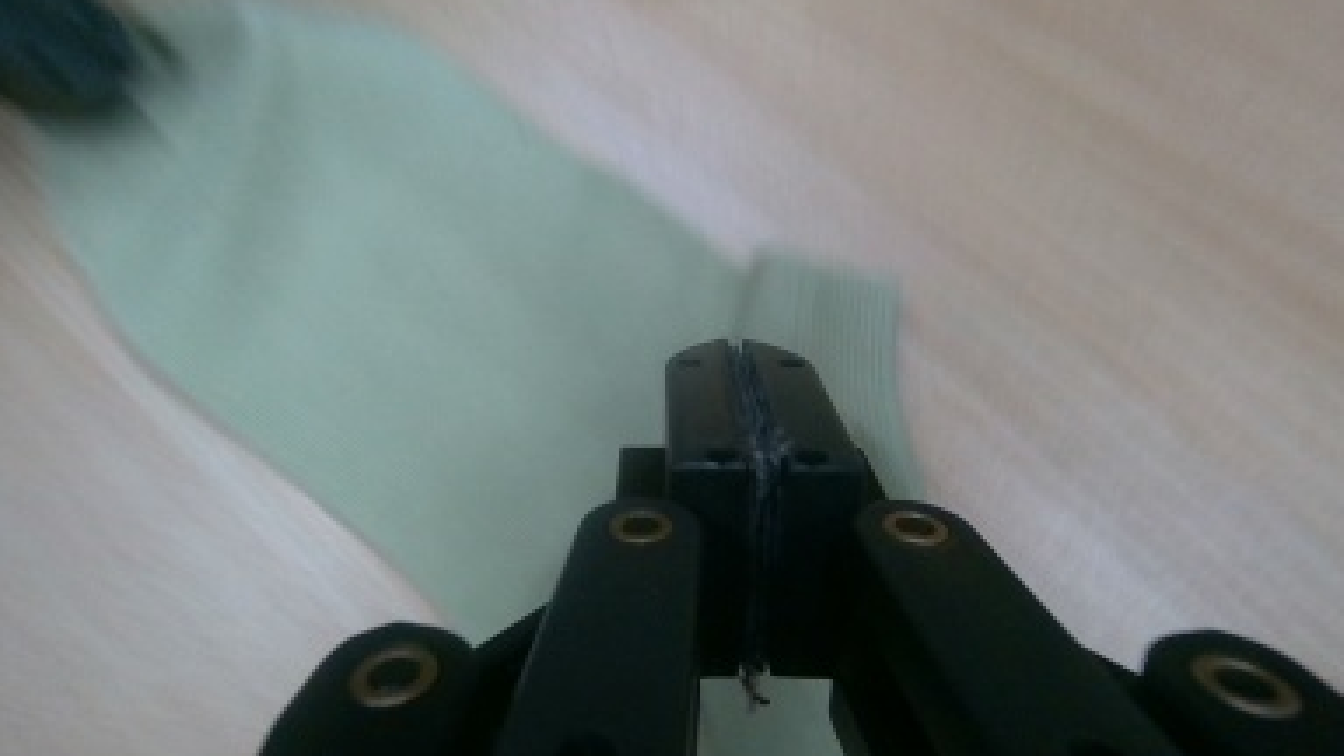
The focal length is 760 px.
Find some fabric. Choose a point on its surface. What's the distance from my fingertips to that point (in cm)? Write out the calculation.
Where the fingertips would meet: at (717, 418), depth: about 11.2 cm
Fabric: at (407, 295), depth: about 14.2 cm
Forward = object depth - fingertip depth = 14.2 - 11.2 = 3.0 cm
Right of the fingertips: about -5.5 cm
Down from the fingertips: about -2.1 cm
Total distance = sqrt(forward^2 + right^2 + down^2) = sqrt(3.0^2 + (-5.5)^2 + (-2.1)^2) = 6.6 cm
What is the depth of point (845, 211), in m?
0.150
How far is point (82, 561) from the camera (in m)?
0.127
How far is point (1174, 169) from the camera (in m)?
0.156
